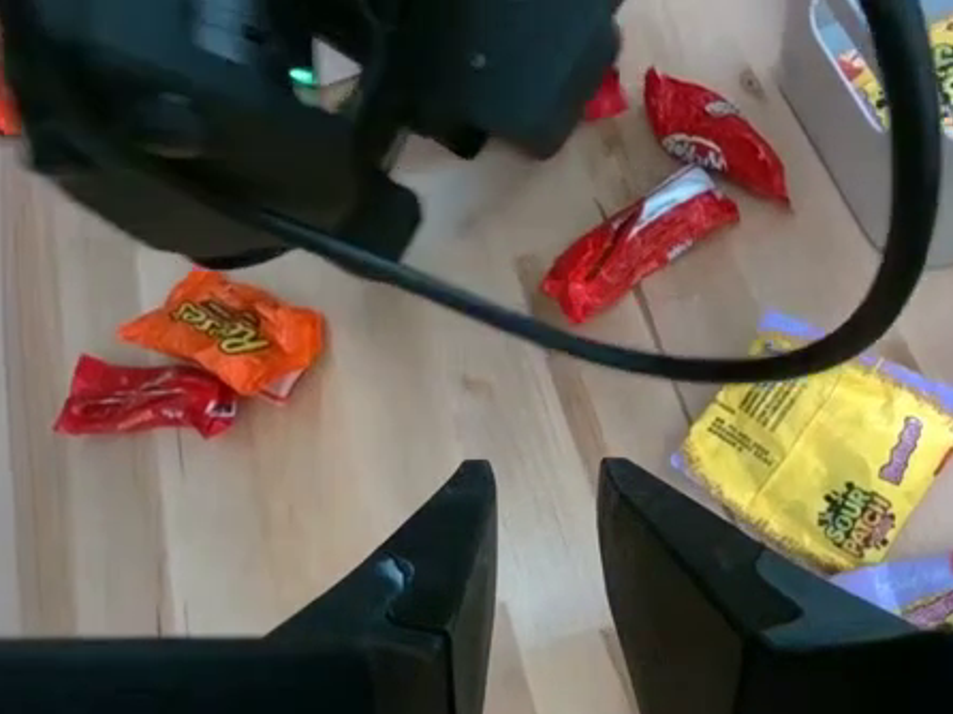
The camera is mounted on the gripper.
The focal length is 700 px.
Quick check: width of the red candy packet near <706, 135>? Measure in cm. Round it.
=> 3 cm.
